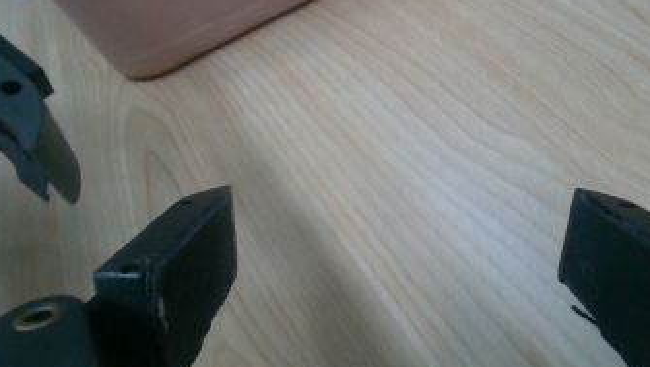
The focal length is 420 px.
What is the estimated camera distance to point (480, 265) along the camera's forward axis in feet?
0.429

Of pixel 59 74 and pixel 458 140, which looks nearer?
pixel 458 140

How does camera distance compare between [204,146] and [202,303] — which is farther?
[204,146]

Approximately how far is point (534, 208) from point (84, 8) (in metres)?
0.217

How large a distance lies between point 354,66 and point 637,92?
12.1 centimetres

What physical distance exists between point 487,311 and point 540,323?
1.5 centimetres

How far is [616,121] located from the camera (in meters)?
0.150

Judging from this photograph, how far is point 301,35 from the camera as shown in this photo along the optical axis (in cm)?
23.7

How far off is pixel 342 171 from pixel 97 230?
0.347ft

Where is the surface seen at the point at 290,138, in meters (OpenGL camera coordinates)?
(-0.015, 0.020, -0.188)

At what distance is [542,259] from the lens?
0.415ft

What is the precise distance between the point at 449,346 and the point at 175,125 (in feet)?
0.537

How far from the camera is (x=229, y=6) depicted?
23.2 cm

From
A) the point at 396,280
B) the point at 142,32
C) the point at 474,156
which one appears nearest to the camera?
the point at 396,280

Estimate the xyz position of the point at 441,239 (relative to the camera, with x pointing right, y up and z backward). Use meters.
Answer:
(0.039, -0.019, -0.139)

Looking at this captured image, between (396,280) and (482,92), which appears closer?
(396,280)

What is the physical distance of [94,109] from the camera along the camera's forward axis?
240mm

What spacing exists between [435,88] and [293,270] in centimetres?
10.1

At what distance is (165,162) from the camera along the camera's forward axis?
199 millimetres

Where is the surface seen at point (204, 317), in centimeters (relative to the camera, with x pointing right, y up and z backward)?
(-2.2, -2.4, -7.7)

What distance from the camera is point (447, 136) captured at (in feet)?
0.546

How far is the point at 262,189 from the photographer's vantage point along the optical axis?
0.174m

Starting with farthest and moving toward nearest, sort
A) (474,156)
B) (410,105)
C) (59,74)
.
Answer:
1. (59,74)
2. (410,105)
3. (474,156)
